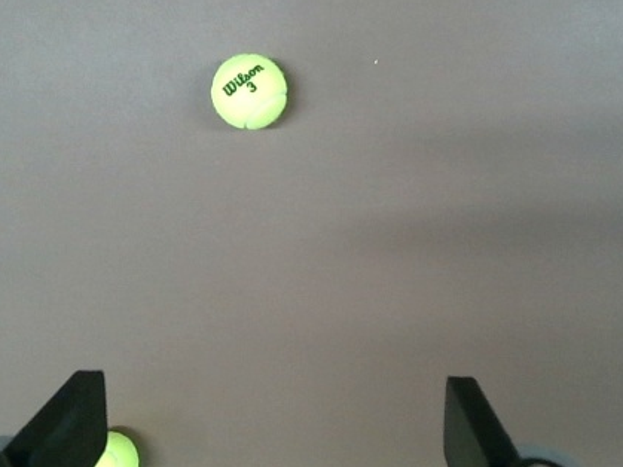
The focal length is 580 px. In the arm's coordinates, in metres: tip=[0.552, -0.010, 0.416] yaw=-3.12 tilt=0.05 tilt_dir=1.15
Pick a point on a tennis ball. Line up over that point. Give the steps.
Tennis ball: pixel (250, 88)
Going straight down, the gripper lands at: (312, 196)
Error right in the picture ≈ -0.051 m
Error up in the picture ≈ 0.104 m
Picture right, in the arm's axes = (cos(yaw), sin(yaw)) = (cos(-3.12), sin(-3.12)) = (-1.000, -0.022)
Picture up, in the arm's axes = (-sin(yaw), cos(yaw)) = (0.022, -1.000)
Move = error right * picture right + error up * picture up = -0.051 * (-1.000, -0.022) + 0.104 * (0.022, -1.000) = (0.053, -0.103) m
Goal = tip + move = (0.552, -0.010) + (0.053, -0.103) = (0.605, -0.113) m
Distance to move = sqrt(0.053^2 + (-0.103)^2) = 0.116 m
Lined up before the move (within 0.02 m)? 0.116 >= 0.02, so no
